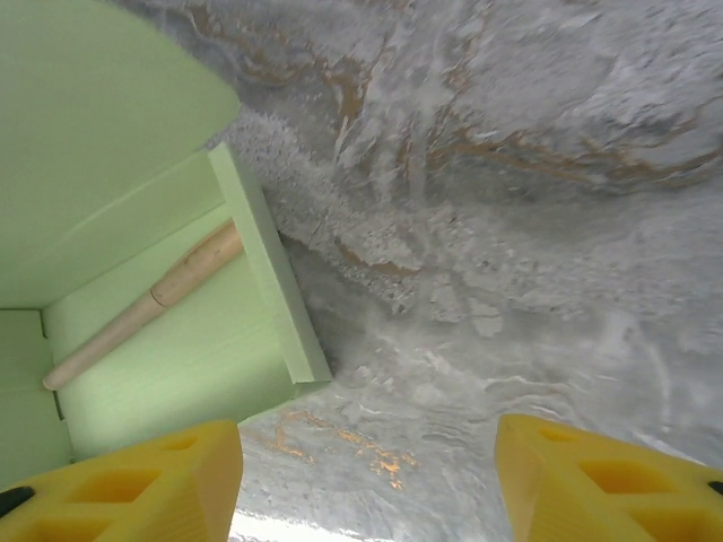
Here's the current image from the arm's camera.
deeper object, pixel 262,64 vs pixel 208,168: pixel 262,64
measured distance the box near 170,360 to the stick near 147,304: 3.0cm
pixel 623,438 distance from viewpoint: 15.6cm
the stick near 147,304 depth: 21.1cm
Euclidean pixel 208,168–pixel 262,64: 7.1cm
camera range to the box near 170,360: 21.4cm
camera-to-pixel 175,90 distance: 13.0cm
